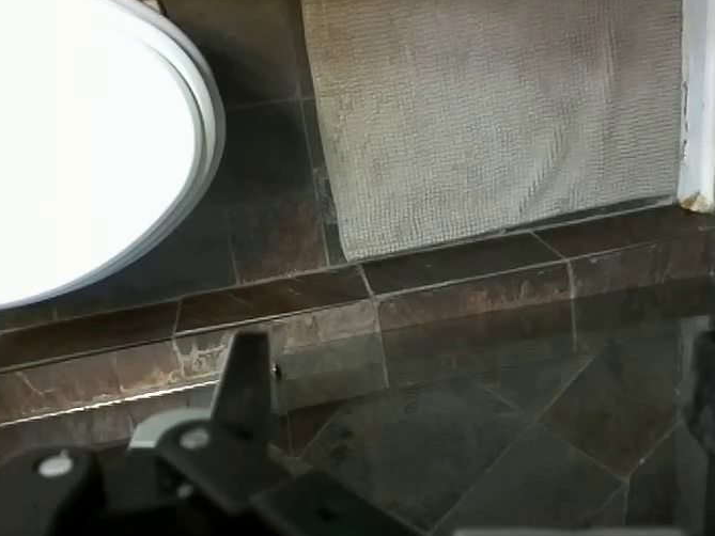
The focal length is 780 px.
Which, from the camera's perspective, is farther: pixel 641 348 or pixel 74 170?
pixel 641 348

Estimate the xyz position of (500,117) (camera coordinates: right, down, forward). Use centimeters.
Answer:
(23.0, -24.2, 126.7)

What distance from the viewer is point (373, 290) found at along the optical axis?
1220 mm

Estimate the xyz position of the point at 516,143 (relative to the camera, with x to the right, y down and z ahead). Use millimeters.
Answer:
(259, -203, 1286)

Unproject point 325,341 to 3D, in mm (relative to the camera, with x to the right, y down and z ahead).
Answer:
(-49, 112, 1201)

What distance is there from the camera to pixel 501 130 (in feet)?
4.186

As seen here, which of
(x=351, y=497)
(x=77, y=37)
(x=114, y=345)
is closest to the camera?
(x=351, y=497)

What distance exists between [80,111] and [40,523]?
0.779 meters

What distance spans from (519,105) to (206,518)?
4.034ft

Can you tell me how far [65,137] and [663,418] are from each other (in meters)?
0.901

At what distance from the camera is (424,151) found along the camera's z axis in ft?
4.166

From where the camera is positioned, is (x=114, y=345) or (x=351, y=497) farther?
(x=114, y=345)

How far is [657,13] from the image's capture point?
1.243 meters

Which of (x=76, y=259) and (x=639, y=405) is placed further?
(x=639, y=405)

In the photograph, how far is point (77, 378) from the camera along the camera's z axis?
1.143 m

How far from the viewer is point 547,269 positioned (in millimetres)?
1232

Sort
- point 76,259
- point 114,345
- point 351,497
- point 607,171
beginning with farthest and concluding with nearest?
point 607,171
point 114,345
point 76,259
point 351,497

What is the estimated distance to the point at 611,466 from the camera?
113.4 centimetres

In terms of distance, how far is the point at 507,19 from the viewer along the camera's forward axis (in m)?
1.216

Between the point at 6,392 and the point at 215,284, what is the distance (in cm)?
36.0

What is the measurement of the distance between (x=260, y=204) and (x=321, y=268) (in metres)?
0.150

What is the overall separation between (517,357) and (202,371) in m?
0.498

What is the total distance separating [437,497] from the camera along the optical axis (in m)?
1.297
